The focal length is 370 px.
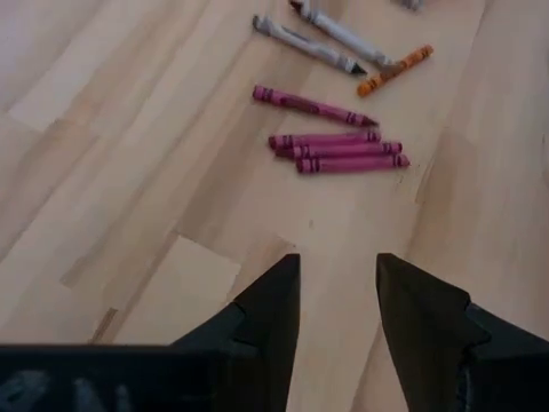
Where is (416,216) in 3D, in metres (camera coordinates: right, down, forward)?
(0.100, 0.008, 0.252)

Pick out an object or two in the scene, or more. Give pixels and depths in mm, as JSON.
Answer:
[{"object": "wooden desk", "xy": [93, 172], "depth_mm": 227}]

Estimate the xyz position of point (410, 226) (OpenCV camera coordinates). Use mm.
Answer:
(94, 14, 249)

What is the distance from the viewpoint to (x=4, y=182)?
0.218 meters

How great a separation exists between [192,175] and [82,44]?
113mm

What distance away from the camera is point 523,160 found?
11.09 inches

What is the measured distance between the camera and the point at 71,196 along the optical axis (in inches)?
8.73

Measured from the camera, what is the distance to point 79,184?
224 millimetres

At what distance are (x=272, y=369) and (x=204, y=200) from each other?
17.6 centimetres

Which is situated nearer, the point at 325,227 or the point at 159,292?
the point at 159,292

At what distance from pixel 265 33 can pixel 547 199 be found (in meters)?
0.255

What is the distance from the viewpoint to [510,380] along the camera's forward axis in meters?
0.047

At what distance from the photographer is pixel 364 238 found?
0.241 m

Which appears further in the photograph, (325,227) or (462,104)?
(462,104)

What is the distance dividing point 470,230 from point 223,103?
0.196 m

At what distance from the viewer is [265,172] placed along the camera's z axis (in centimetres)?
24.4

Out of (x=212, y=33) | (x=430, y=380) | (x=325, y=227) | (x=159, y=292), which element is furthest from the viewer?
(x=212, y=33)

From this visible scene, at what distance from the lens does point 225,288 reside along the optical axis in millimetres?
219
